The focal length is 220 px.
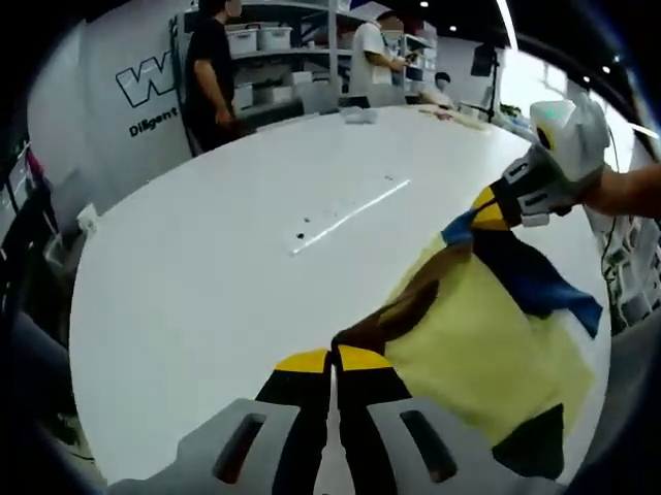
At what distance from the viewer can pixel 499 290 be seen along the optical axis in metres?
0.20

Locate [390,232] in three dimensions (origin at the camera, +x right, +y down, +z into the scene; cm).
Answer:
(7.7, -2.0, 29.5)

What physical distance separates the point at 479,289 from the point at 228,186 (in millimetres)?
469

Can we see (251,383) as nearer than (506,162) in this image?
Yes

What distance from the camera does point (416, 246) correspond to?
276 millimetres

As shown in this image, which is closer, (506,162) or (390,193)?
(390,193)

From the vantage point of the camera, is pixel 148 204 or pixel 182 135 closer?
pixel 148 204

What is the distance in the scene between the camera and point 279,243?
283 mm

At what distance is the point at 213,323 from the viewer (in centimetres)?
19.8

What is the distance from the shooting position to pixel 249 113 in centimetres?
154.9

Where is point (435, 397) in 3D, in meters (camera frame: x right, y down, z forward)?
(0.079, 0.118, 0.129)

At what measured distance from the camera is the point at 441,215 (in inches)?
12.81

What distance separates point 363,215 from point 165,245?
32.7 cm

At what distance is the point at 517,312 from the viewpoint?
173mm

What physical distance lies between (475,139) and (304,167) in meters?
0.79

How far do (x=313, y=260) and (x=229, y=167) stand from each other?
0.39 metres

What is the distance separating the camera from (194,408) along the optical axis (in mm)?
129
